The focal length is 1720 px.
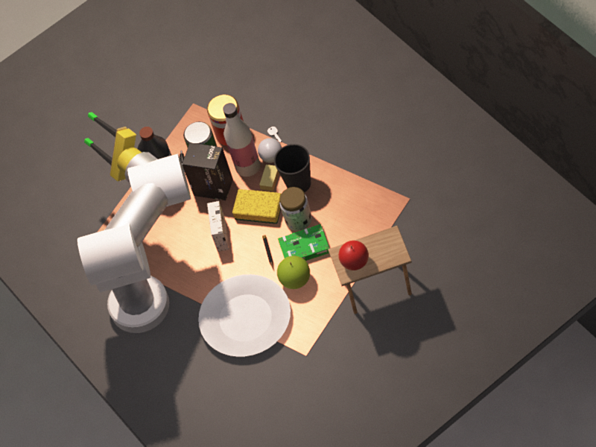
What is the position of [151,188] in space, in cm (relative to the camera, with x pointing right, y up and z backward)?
(-30.8, 7.3, -362.5)

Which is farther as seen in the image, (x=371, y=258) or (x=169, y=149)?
(x=169, y=149)

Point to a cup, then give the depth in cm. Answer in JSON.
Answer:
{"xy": [293, 166], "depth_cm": 393.5}

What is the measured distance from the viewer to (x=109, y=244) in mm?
3517

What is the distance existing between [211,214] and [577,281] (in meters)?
0.82

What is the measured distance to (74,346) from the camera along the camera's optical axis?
381.1 cm

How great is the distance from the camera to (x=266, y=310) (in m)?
3.78

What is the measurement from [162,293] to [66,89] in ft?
2.20

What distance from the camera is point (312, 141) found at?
4003mm

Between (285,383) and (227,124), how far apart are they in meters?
0.60

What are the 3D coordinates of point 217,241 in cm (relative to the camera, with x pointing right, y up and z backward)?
(-18.0, -4.1, -384.6)

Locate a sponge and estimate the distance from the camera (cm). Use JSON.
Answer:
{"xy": [257, 206], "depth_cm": 389.3}

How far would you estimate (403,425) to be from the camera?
359.2cm

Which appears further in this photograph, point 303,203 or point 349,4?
point 349,4

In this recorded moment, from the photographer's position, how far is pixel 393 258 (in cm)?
363.3

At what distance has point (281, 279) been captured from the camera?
3762 millimetres

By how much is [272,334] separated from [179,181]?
396 mm

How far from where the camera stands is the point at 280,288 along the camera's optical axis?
12.425 ft

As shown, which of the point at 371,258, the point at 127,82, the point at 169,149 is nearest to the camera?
the point at 371,258
